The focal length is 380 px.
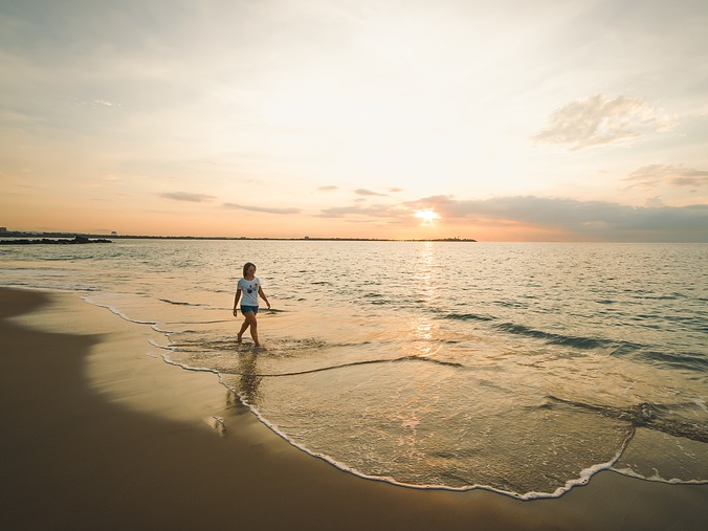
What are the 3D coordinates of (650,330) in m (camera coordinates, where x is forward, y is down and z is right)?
(14.60, 2.85, 12.91)

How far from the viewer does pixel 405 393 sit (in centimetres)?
852

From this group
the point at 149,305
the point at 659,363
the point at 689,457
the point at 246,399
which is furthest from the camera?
the point at 149,305

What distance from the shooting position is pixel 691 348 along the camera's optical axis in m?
11.9

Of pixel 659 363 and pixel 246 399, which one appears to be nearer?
pixel 246 399

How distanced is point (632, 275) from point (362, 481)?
4749 cm

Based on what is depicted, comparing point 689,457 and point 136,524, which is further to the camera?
point 689,457

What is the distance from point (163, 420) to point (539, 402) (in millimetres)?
7343

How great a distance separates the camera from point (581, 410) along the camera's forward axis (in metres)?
7.35

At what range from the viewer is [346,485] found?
201 inches

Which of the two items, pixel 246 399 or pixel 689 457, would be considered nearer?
pixel 689 457

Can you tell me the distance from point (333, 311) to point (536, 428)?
46.8 feet

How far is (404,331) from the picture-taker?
1539cm

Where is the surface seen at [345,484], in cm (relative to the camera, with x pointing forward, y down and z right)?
(513, 292, -5)

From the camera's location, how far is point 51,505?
4830mm

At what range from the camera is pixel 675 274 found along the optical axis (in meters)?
39.7

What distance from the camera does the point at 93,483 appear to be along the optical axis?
528cm

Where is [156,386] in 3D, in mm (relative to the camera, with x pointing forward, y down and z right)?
(9055, 2667, -4145)

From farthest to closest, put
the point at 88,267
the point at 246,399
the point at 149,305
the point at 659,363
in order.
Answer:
the point at 88,267 > the point at 149,305 > the point at 659,363 > the point at 246,399

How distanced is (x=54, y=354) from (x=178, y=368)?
12.6 feet

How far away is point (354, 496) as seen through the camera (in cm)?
483

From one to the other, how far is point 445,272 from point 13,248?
90278 millimetres

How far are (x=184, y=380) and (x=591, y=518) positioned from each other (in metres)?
8.50
